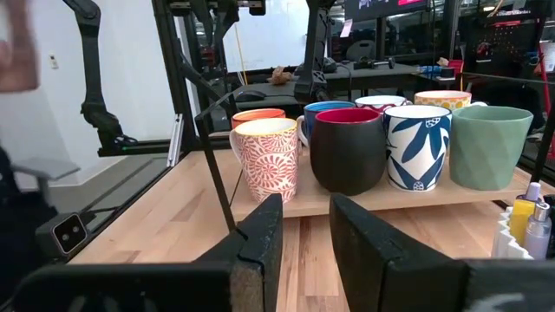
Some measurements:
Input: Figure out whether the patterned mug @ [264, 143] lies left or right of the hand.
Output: left
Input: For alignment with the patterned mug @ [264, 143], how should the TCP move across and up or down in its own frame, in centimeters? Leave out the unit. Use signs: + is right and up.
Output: -3.2, -4.8
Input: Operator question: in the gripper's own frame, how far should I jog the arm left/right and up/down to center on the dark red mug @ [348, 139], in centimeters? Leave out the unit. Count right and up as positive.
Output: 6.9, -4.6
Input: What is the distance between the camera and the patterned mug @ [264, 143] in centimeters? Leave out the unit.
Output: 34.0
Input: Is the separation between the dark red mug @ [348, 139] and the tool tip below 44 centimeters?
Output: yes
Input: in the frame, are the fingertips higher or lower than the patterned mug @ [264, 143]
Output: lower
